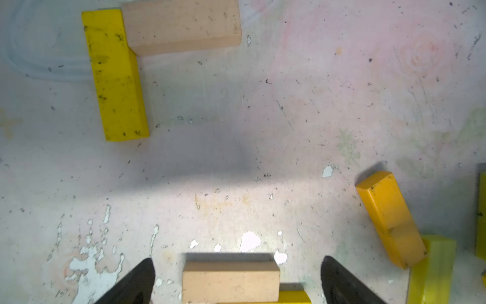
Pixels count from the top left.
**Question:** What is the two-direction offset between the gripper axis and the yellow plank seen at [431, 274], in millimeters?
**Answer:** right by 195 millimeters and down by 83 millimeters

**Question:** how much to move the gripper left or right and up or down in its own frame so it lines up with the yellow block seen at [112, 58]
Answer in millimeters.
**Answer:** left by 95 millimeters and up by 96 millimeters

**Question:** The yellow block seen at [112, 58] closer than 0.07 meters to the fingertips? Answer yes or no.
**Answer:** no

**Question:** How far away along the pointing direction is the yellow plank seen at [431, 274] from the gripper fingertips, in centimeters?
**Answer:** 4.2 centimeters

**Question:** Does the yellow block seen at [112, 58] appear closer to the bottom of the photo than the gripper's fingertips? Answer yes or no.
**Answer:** no

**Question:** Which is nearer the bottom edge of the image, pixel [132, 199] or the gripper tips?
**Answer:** the gripper tips

